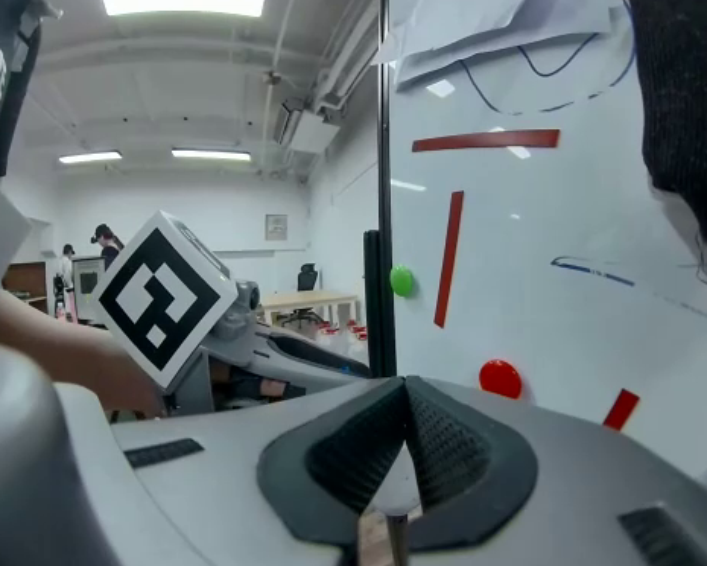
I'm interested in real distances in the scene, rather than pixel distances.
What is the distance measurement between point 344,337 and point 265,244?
3.504 m

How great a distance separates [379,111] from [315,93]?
9.366 feet

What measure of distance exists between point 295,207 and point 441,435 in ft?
17.843

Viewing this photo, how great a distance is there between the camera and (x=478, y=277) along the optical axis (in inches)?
5.34

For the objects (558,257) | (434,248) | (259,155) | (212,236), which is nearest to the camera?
(558,257)

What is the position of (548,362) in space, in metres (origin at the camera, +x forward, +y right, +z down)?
(0.095, 0.104, 0.047)

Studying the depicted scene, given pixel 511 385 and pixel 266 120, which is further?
pixel 266 120

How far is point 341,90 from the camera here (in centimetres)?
190.8

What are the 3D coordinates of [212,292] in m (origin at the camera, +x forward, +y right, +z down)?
(0.108, -0.069, 0.005)

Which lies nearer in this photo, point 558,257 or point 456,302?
point 558,257

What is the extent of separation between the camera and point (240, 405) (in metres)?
0.135

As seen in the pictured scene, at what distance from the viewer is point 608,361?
6.5cm

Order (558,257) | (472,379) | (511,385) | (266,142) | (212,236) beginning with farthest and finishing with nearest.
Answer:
(212,236)
(266,142)
(472,379)
(511,385)
(558,257)

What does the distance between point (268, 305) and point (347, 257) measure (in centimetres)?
115.7

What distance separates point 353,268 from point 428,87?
2764 mm

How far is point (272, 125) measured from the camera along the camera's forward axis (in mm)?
3130

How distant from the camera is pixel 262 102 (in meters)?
2.780

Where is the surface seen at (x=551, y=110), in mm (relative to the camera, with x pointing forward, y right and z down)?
(74, 102, -94)

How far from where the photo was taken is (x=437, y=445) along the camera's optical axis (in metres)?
0.075

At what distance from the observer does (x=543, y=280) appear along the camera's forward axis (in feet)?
0.313

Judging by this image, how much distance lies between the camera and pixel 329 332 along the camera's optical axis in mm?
2287

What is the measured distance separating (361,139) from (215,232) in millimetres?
3653

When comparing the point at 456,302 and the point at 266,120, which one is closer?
the point at 456,302
